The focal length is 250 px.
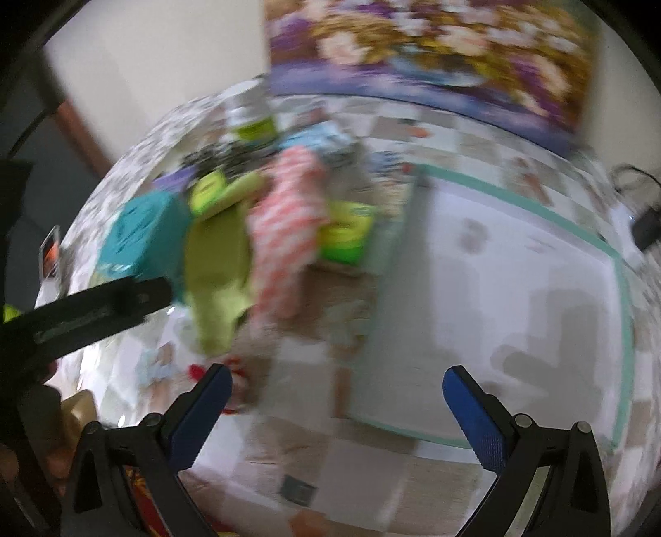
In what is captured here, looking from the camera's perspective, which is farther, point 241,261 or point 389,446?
point 241,261

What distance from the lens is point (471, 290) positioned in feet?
0.645

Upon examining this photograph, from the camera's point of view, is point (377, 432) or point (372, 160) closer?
point (377, 432)

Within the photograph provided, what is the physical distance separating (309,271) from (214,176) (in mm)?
177

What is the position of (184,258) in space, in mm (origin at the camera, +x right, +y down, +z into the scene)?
(-126, -27, 185)

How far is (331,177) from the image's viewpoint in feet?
0.882

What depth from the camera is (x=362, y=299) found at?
208 mm

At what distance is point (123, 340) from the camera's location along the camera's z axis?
0.211 m

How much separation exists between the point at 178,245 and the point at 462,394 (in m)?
0.215

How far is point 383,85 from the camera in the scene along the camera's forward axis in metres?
0.330

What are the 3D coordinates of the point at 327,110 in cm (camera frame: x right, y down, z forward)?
(-1.2, -29.5, 33.9)

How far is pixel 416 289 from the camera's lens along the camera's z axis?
20.2 centimetres

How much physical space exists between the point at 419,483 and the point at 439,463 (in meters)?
0.021

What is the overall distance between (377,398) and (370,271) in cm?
10.6

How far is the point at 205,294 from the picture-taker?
0.196m

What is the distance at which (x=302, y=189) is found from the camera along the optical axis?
186 millimetres

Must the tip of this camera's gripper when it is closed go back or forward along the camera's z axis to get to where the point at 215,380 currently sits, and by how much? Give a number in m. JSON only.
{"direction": "back", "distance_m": 0.043}

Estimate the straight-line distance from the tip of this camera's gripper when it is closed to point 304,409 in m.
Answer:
0.073

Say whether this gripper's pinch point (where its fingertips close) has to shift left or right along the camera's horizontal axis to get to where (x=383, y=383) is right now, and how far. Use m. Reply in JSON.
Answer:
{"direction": "right", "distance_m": 0.035}

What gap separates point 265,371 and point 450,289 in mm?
166

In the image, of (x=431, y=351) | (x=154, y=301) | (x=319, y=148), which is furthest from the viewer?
(x=319, y=148)

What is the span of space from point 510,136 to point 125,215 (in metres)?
0.539

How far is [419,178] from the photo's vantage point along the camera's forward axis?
0.766ft

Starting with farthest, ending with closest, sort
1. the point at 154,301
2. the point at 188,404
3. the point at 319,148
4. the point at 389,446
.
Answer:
the point at 319,148 → the point at 389,446 → the point at 154,301 → the point at 188,404

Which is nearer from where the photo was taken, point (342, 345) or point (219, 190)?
point (342, 345)

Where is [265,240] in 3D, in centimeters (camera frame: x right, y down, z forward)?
(-5.2, -3.7, 18.1)

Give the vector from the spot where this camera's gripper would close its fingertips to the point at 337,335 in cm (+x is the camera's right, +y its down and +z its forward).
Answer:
(0.1, -0.2, 6.8)
